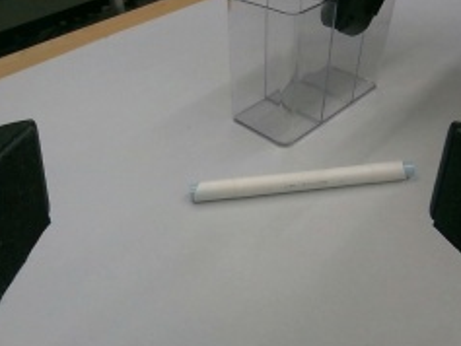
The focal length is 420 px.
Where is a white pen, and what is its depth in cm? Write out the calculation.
Position in the image: (300, 181)
Edge pixels: (190, 193), (413, 169)
Apparent size = sqrt((413 - 190)^2 + (193 - 169)^2) = 224 px
Actual size: about 14.5 cm
Distance = focal length * actual size / apparent size = 420 * 14.5 / 224 = 27.2 cm
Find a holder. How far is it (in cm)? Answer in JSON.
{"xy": [300, 61], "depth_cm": 27.3}
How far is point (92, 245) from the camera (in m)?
0.25
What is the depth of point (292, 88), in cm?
28.3
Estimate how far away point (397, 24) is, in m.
0.47
